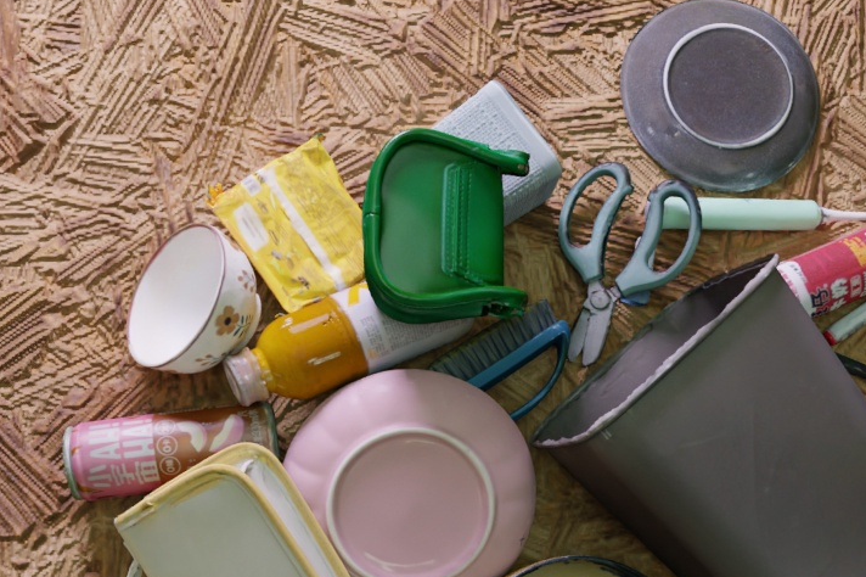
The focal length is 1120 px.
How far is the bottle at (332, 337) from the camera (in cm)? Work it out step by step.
Edge pixels: (241, 405), (470, 319)
True span across the line of sight ≈ 18.3 cm
Span in the image = √((470 - 241)² + (405 - 319)²) = 245 px
Depth = focal length · true span / span in the image = 1120 · 18.3 / 245 = 83.7 cm
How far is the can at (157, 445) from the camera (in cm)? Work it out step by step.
Edge pixels: (64, 466), (278, 438)
True span across the line of sight ≈ 15.8 cm
Span in the image = √((278 - 64)² + (466 - 438)²) = 216 px
Depth = focal length · true span / span in the image = 1120 · 15.8 / 216 = 81.9 cm
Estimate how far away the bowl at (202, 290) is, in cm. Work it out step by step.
Edge pixels: (194, 225), (194, 373)
True span across the line of sight ≈ 11.0 cm
Span in the image = 373 - 225 = 148 px
Depth = focal length · true span / span in the image = 1120 · 11.0 / 148 = 83.2 cm
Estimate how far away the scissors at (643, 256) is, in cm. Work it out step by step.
Edge pixels: (702, 215), (568, 354)
True span across the line of sight ≈ 15.5 cm
Span in the image = √((702 - 568)² + (354 - 215)²) = 193 px
Depth = focal length · true span / span in the image = 1120 · 15.5 / 193 = 89.9 cm
